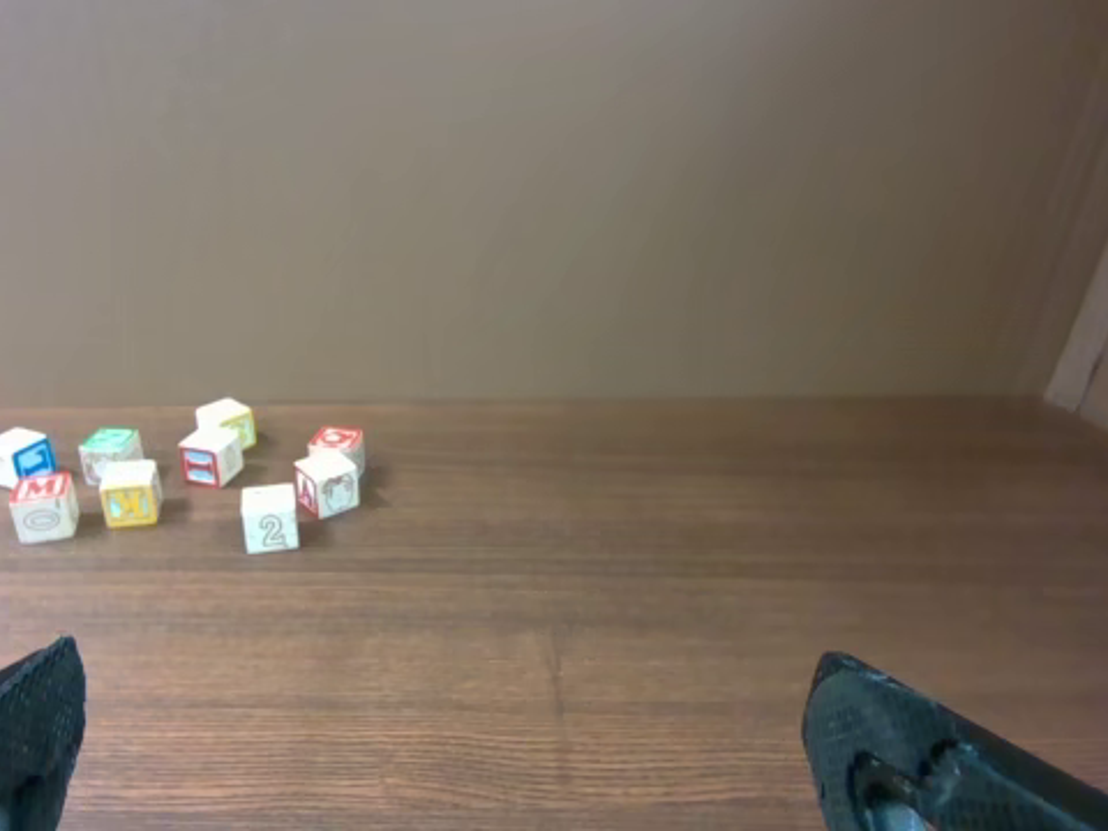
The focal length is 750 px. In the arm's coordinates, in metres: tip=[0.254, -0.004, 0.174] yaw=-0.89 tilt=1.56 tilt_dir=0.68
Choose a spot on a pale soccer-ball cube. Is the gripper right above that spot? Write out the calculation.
Pale soccer-ball cube: pixel (271, 520)
Where the gripper would land: below the image
Error right in the image ≈ -0.103 m
Error up in the image ≈ 0.293 m
Image right, in the arm's axes = (cos(yaw), sin(yaw)) = (cos(-0.89), sin(-0.89)) = (0.629, -0.777)
Image up, in the arm's axes = (-sin(yaw), cos(yaw)) = (0.777, 0.629)
Move = error right × image right + error up × image up = -0.103 × (0.629, -0.777) + 0.293 × (0.777, 0.629) = (0.163, 0.264) m
Target = tip + move = (0.254, -0.004) + (0.163, 0.264) = (0.417, 0.260) m
Distance to move = √(0.163² + 0.264²) = 0.310 m
Lined up (within 0.02 m)? 0.310 ≥ 0.02, so no
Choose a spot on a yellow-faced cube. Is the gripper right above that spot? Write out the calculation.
Yellow-faced cube: pixel (132, 476)
Where the gripper would land: below the image
Error right in the image ≈ -0.195 m
Error up in the image ≈ 0.328 m
Image right, in the arm's axes = (cos(yaw), sin(yaw)) = (cos(-0.89), sin(-0.89)) = (0.629, -0.777)
Image up, in the arm's axes = (-sin(yaw), cos(yaw)) = (0.777, 0.629)
Move = error right × image right + error up × image up = -0.195 × (0.629, -0.777) + 0.328 × (0.777, 0.629) = (0.132, 0.358) m
Target = tip + move = (0.254, -0.004) + (0.132, 0.358) = (0.386, 0.354) m
Distance to move = √(0.132² + 0.358²) = 0.382 m
Lined up (within 0.02 m)? 0.382 ≥ 0.02, so no
